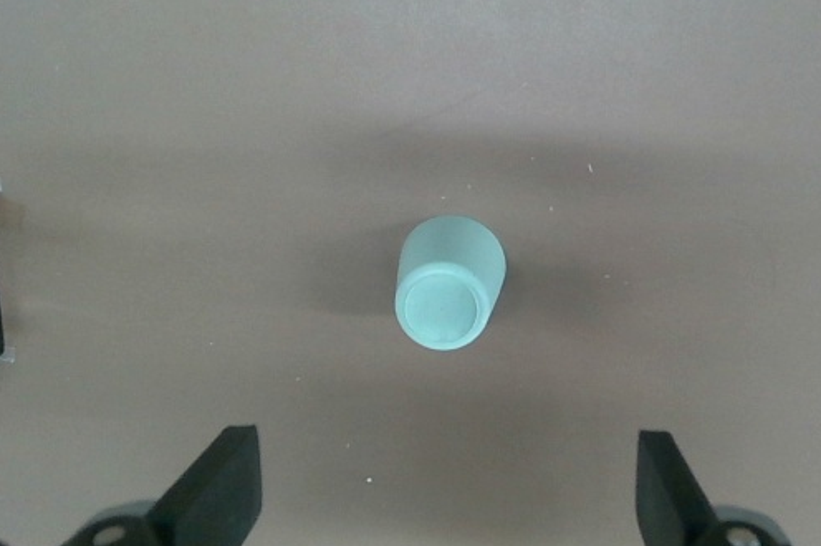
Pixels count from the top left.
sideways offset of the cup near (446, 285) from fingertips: Left 1.7 cm.
